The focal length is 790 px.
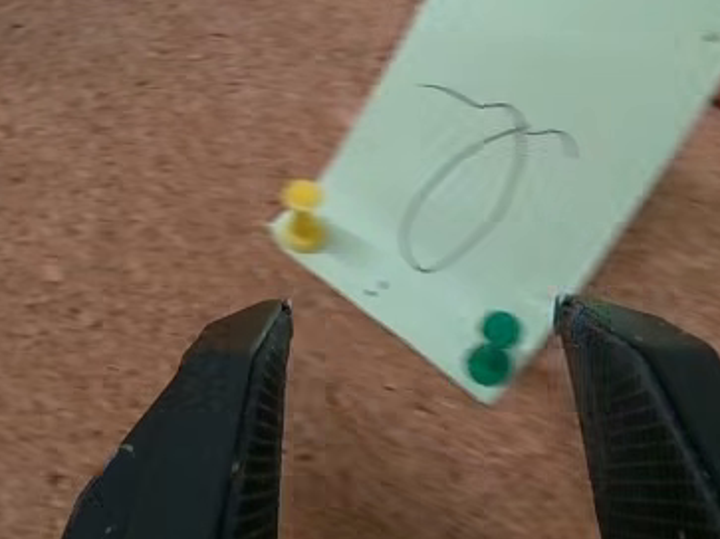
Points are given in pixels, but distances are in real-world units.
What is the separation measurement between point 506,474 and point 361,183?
0.060 m

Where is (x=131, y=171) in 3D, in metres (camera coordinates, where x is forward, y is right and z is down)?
(0.145, -0.043, -0.018)

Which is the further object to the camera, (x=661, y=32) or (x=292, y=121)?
(x=292, y=121)

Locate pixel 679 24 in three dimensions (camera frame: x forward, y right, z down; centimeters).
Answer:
(12.2, 5.0, -3.9)

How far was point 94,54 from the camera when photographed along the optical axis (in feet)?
0.529

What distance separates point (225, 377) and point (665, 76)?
0.086 metres

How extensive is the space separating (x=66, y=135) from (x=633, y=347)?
0.112 meters

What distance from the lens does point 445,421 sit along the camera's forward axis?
0.122 meters

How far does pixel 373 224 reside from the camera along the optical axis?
5.60 inches

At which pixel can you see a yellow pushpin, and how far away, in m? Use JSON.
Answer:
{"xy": [304, 216], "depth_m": 0.133}

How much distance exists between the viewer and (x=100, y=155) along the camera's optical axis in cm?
14.7

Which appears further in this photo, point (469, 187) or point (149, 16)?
point (149, 16)

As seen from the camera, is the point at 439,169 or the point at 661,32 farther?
the point at 439,169

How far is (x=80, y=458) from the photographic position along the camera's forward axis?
0.377 ft

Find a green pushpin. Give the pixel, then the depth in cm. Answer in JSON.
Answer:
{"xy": [492, 351], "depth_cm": 12.6}

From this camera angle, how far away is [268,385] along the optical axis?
91 millimetres

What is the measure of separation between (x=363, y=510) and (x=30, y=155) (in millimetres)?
90

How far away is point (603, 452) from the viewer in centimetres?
10.0

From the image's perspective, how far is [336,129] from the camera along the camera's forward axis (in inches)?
6.08
